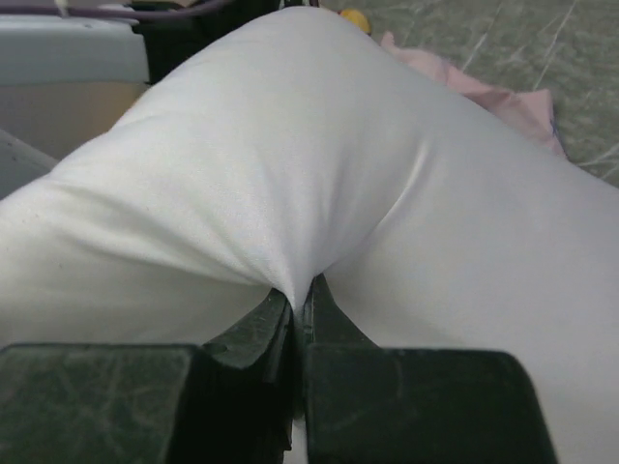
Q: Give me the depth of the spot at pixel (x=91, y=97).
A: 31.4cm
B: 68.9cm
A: B: 68.9cm
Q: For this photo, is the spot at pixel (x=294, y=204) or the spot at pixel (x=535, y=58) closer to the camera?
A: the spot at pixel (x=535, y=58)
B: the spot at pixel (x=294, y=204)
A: B: the spot at pixel (x=294, y=204)
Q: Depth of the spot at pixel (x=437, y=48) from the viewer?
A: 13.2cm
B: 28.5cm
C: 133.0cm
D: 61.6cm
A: D: 61.6cm
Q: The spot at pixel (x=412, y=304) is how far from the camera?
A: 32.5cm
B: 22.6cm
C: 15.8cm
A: C: 15.8cm
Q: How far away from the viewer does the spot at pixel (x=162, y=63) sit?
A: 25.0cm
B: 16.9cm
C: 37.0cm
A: C: 37.0cm
